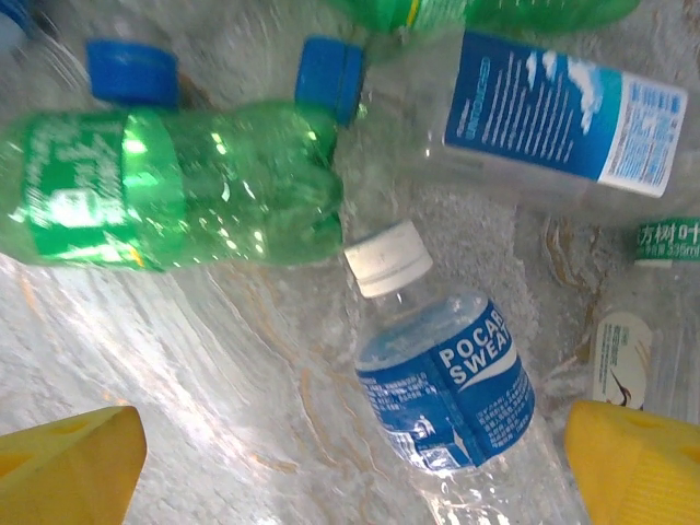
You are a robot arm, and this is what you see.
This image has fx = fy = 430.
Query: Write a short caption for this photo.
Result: Plastic bottles between yellow gripper fingers
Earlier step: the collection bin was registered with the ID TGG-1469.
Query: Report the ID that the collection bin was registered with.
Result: The collection bin was registered with the ID TGG-1469.
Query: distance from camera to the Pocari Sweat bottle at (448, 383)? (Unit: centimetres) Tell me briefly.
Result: Estimated at 14.7 cm.
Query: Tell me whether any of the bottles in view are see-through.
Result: Yes, there are see-through bottles in view.
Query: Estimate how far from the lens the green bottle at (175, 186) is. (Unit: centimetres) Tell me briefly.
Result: Around 13.6 cm.
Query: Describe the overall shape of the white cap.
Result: Short cylinder
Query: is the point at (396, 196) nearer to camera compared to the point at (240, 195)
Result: nope
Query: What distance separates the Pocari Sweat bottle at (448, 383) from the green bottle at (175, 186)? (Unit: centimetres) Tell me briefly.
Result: The distance is about 11.2 cm.
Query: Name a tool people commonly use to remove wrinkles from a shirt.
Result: A clothes iron
